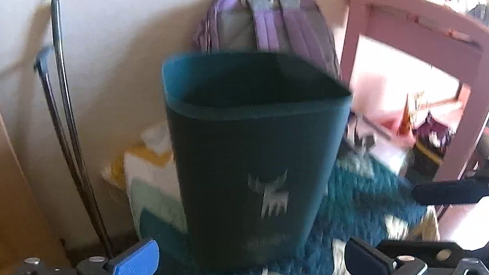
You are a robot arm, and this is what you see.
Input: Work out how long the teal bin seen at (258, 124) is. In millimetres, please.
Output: about 338 millimetres
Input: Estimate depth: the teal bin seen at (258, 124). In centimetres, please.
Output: about 28.5 centimetres
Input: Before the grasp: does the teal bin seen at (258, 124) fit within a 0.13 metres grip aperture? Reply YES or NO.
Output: NO
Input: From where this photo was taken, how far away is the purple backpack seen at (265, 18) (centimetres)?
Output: about 58.6 centimetres
